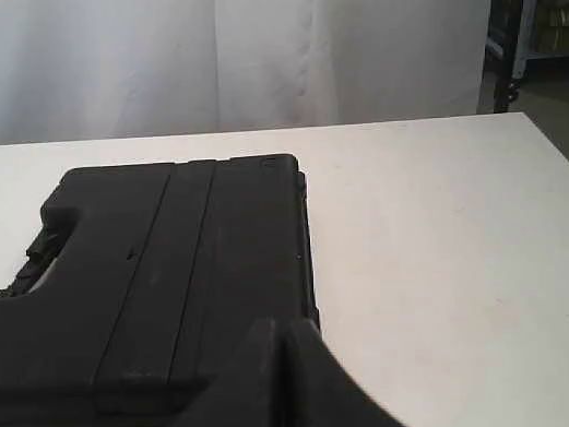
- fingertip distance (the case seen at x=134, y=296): 23.2 cm
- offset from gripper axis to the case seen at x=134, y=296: left by 8.6 cm and down by 7.6 cm
